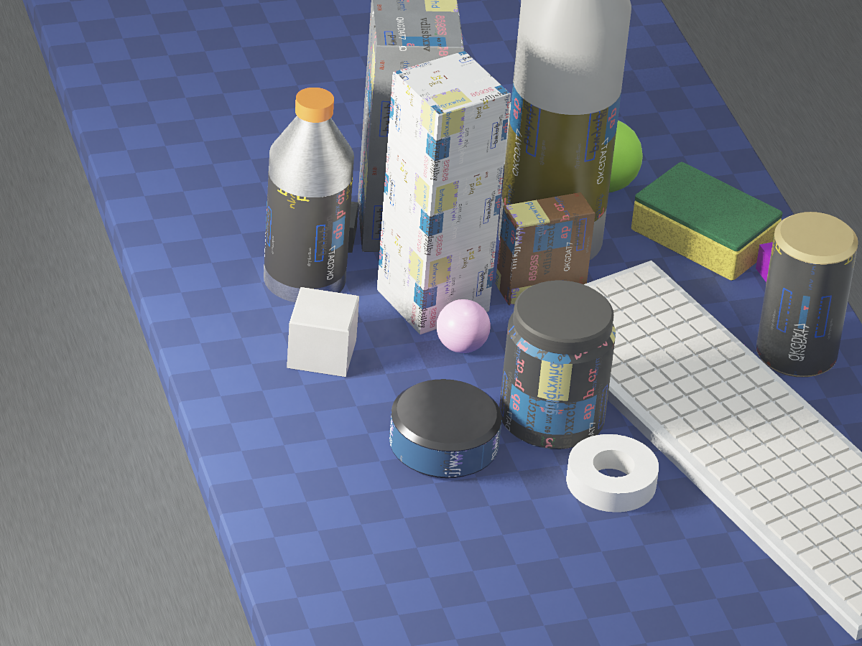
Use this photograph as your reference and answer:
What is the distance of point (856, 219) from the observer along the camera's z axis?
418.2 cm

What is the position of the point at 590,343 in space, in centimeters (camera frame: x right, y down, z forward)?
(12.0, 1.5, 258.6)

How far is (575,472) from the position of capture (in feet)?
8.527

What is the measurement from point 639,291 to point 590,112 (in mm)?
157

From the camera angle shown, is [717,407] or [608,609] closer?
[608,609]

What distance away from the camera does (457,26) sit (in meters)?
2.733

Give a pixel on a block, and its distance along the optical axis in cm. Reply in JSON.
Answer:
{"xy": [322, 331], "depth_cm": 267.5}

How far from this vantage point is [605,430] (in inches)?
105.15

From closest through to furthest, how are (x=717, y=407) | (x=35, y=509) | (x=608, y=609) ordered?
(x=608, y=609) < (x=717, y=407) < (x=35, y=509)

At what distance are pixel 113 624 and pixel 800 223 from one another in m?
1.113

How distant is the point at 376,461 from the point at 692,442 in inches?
9.63

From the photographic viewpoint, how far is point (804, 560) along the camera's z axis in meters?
2.543

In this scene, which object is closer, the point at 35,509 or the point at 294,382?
the point at 294,382

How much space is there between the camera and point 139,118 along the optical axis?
2.959 m

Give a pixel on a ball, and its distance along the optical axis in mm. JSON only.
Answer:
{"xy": [463, 326], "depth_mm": 2705}

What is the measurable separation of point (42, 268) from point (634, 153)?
4.181 feet

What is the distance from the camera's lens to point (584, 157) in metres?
2.764

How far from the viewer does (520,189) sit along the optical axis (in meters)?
2.796

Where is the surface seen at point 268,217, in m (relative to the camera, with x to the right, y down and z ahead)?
(-0.131, -0.085, 2.746)
